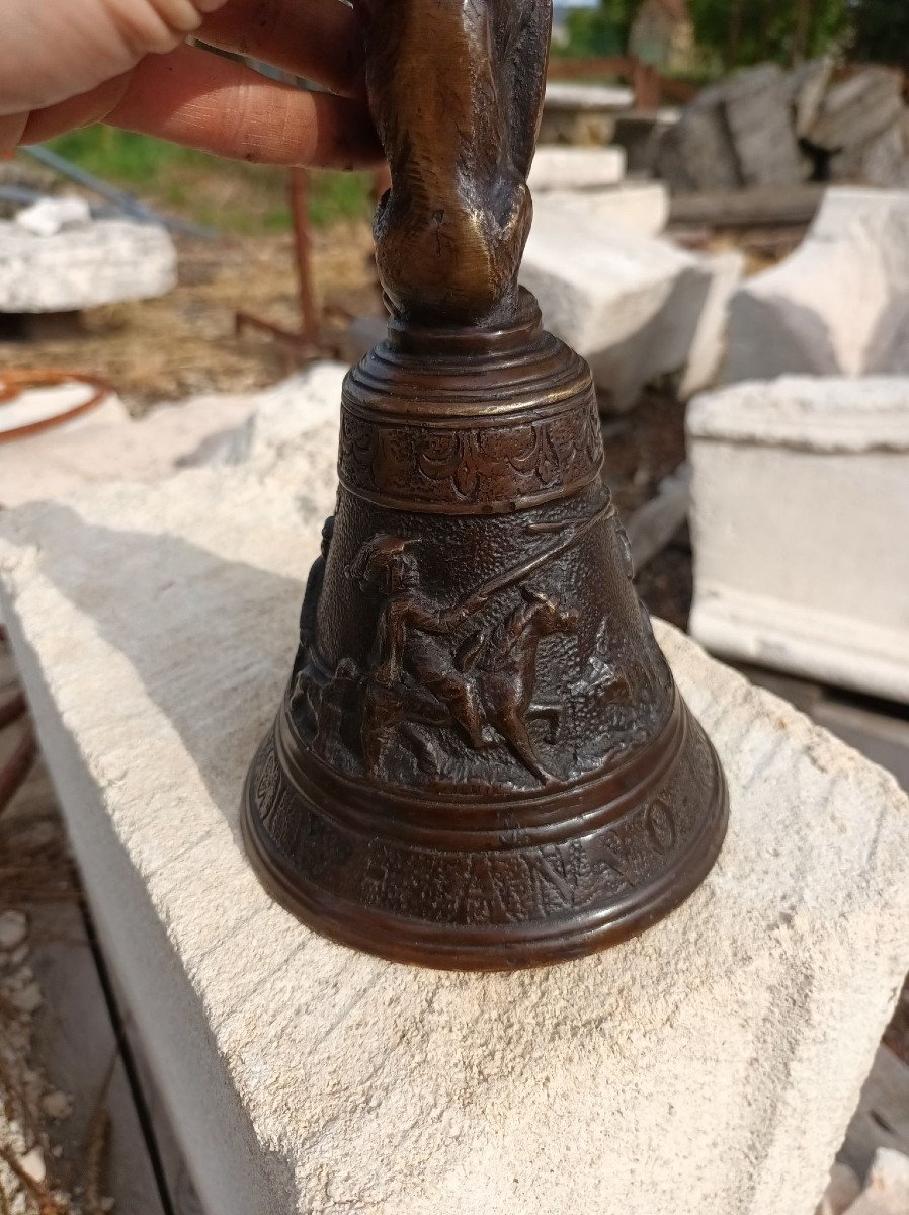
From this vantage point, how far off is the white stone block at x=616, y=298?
About 130 cm

